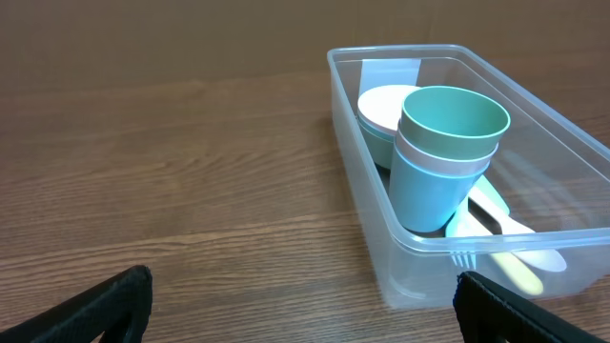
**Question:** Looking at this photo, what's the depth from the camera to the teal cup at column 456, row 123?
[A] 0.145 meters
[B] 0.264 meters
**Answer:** B

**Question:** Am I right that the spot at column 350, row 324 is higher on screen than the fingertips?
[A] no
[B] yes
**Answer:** A

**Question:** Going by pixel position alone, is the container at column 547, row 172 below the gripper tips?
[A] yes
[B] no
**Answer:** B

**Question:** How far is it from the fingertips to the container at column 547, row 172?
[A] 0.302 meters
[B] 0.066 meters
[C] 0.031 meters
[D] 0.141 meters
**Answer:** A

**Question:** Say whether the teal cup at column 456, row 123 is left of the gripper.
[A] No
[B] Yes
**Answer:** A

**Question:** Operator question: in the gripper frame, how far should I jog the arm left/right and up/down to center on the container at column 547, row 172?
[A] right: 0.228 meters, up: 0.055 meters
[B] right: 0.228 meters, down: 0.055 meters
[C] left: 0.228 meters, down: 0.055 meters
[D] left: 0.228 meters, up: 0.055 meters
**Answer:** B

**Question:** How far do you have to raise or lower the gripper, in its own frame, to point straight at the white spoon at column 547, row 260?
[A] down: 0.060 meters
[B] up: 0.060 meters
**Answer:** A

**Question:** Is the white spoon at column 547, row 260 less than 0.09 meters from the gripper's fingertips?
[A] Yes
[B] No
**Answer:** B

